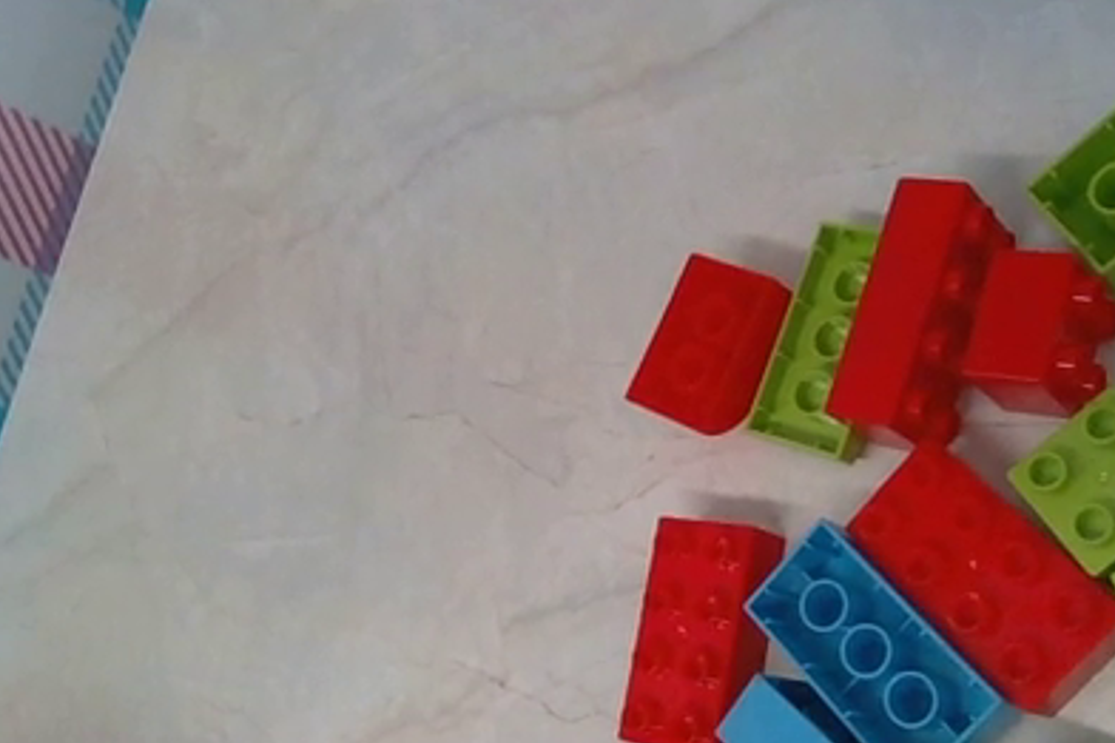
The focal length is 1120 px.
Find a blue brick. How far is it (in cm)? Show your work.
Pixel: (886, 670)
Edge pixels: (831, 705), (921, 618)
Size in pixels = √((921 - 831)² + (705 - 618)²) = 125 px
Real size ≈ 3.0 cm
Depth = focal length · real size / size in pixels = 1120 · 3.0 / 125 = 26.9 cm
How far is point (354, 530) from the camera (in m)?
0.427
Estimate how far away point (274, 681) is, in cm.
43.4
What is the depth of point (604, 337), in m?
0.374
